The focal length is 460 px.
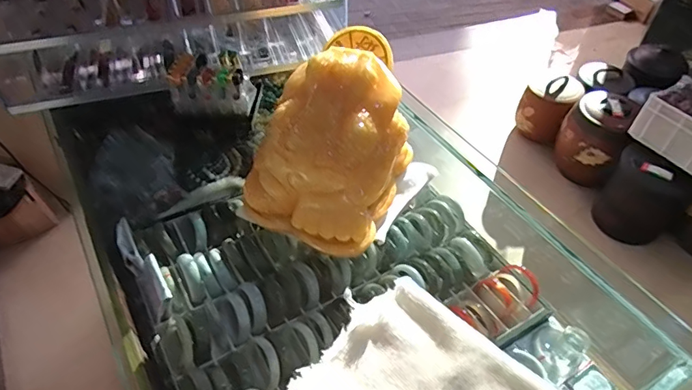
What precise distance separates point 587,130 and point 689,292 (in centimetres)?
66.9

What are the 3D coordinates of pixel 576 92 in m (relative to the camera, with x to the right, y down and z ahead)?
(0.949, -0.423, 1.913)

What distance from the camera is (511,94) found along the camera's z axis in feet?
8.598

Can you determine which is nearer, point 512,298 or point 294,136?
point 294,136

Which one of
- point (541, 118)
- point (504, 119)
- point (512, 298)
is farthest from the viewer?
point (504, 119)

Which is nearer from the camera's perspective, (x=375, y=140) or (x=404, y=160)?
(x=375, y=140)

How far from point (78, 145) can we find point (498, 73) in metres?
2.288

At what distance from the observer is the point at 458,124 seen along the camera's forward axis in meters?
2.517

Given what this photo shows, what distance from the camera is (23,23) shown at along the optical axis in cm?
94.7

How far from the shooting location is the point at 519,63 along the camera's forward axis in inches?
105.62

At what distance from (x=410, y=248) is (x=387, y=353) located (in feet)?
0.831

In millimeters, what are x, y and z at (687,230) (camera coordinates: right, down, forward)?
(1170, 122, 1590)

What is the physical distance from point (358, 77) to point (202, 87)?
0.298m

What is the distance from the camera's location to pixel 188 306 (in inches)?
26.07

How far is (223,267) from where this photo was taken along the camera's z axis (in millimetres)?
675

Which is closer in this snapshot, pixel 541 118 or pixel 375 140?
pixel 375 140

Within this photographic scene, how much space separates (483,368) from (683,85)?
1462mm

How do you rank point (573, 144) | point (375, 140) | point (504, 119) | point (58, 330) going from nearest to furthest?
point (375, 140), point (58, 330), point (573, 144), point (504, 119)

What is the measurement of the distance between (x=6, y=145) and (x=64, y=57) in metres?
0.947

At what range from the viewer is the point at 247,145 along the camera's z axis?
2.879 feet

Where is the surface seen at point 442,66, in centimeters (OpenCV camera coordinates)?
(53.8, -71.2, 258.3)

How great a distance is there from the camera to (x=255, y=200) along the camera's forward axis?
633mm

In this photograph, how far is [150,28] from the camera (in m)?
0.933
